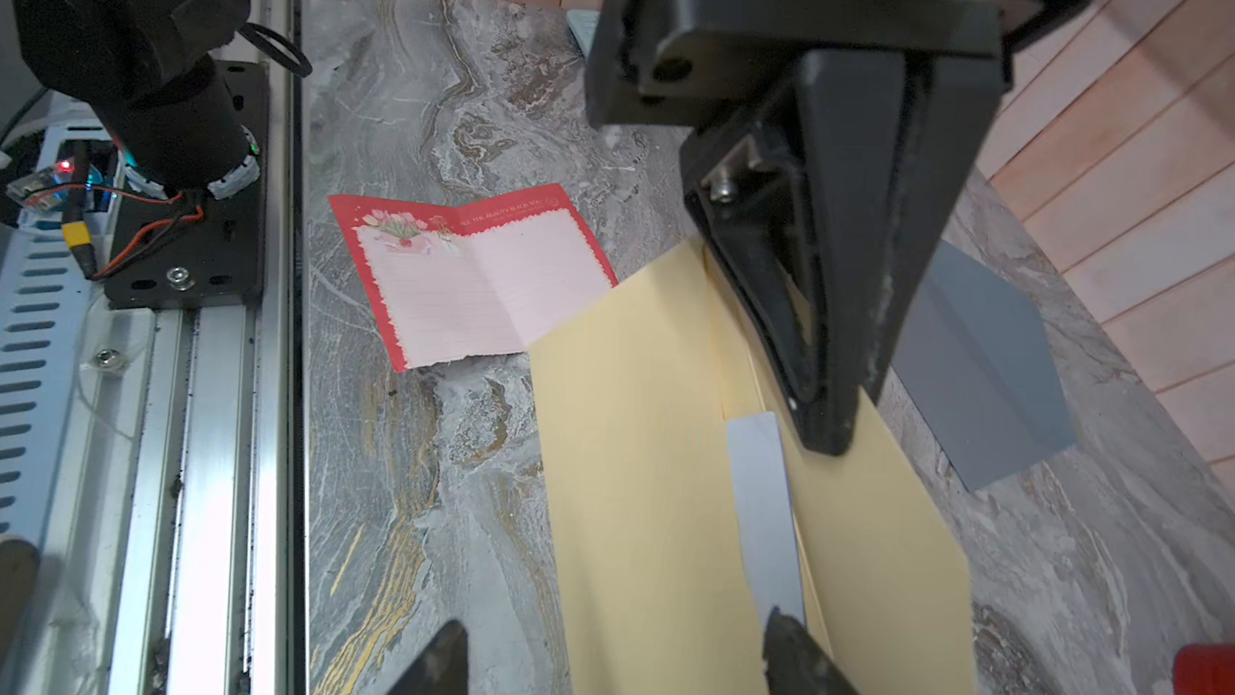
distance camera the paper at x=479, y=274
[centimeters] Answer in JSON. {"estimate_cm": 33.9}
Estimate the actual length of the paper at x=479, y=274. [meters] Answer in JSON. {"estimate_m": 0.166}
